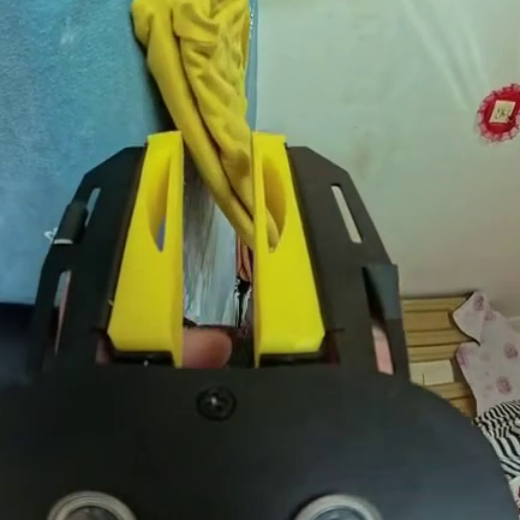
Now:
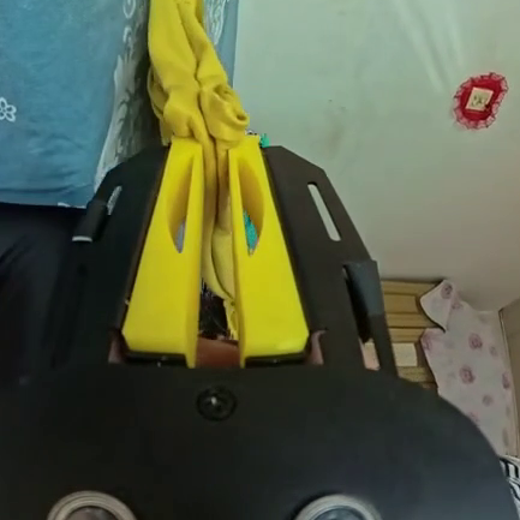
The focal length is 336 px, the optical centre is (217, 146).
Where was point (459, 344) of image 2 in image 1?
[494, 355]
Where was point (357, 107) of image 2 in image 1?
[382, 131]
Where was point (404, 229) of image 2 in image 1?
[433, 246]
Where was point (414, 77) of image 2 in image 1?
[438, 96]
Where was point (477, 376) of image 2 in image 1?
[514, 385]
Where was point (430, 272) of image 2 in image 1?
[462, 285]
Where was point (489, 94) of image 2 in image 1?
[511, 105]
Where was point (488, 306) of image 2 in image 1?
[519, 312]
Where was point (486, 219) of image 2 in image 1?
[515, 226]
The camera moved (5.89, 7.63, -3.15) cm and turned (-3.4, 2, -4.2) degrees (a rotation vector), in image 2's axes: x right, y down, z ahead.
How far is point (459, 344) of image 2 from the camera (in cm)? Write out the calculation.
Same point in image 1: (494, 355)
Lens distortion: too large to triangulate
Estimated depth ~ 175.8 cm
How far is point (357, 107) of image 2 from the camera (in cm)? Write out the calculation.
Same point in image 1: (382, 131)
Lens distortion: too large to triangulate
Estimated depth ~ 142.9 cm
